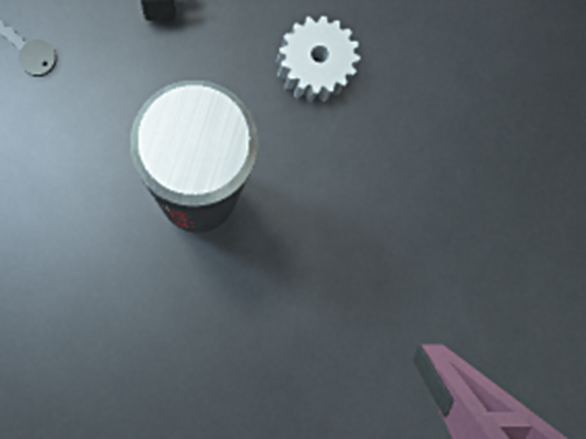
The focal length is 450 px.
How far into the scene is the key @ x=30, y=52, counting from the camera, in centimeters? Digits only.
29.4
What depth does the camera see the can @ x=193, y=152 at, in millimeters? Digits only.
179
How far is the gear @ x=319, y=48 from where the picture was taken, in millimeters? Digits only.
325
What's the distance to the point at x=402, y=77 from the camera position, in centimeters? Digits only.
34.9
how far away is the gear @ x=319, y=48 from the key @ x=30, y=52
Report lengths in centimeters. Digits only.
20.4
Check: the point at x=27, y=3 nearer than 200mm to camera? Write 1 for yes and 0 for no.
0
